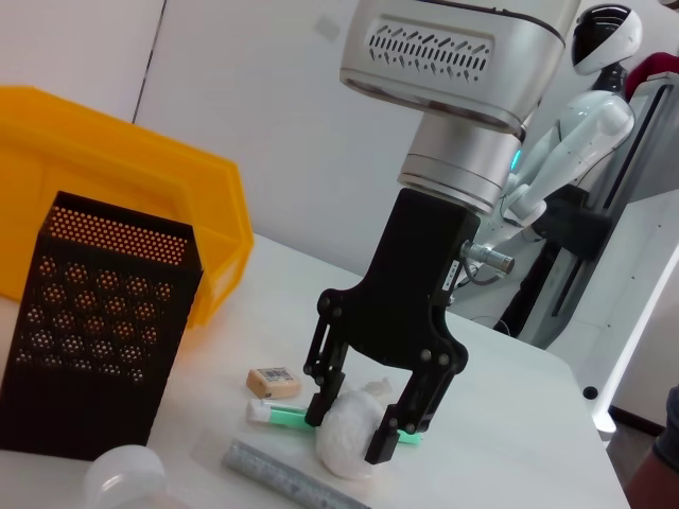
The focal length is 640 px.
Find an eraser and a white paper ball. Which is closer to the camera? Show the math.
Eraser: at (273, 383), depth ~ 42.8 cm
White paper ball: at (355, 439), depth ~ 36.3 cm
Comparison: 36.3 < 42.8
Answer: white paper ball
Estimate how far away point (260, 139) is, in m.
0.796
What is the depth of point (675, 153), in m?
1.751
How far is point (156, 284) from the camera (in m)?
0.295
